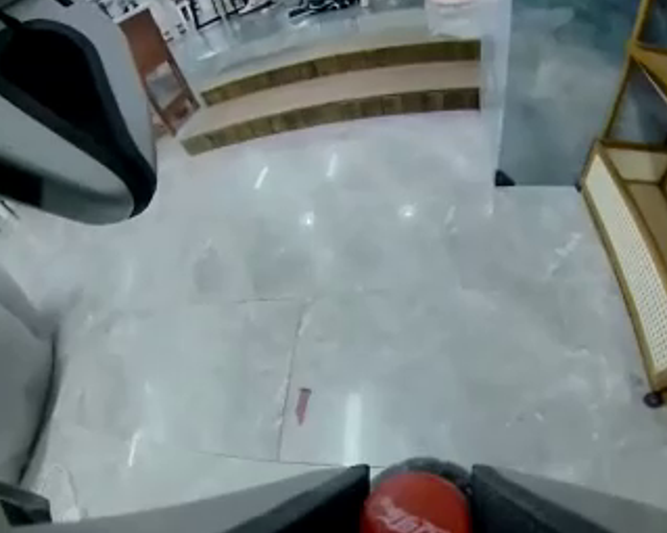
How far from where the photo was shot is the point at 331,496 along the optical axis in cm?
8.3

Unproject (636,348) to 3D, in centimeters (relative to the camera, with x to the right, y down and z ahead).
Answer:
(66.8, 16.5, 48.1)

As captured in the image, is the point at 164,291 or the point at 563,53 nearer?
the point at 563,53

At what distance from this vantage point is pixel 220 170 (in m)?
1.472

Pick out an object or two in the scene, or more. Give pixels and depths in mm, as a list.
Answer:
- soda bottle (417, 529): 72 mm

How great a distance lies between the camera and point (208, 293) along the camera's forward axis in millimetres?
993

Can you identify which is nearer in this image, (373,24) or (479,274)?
(479,274)

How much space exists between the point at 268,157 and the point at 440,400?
121.4 centimetres

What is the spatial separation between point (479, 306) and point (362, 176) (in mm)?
643

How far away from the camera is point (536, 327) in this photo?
602mm

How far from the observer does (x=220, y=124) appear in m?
1.592

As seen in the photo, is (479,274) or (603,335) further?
(479,274)

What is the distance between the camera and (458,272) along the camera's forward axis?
75.6 cm

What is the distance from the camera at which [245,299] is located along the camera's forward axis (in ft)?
3.031

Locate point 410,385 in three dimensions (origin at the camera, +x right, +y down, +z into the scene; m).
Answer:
(0.157, 0.252, 0.623)

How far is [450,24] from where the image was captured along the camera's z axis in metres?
1.307

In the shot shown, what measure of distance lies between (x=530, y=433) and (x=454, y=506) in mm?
576

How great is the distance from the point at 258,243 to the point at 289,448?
645 mm
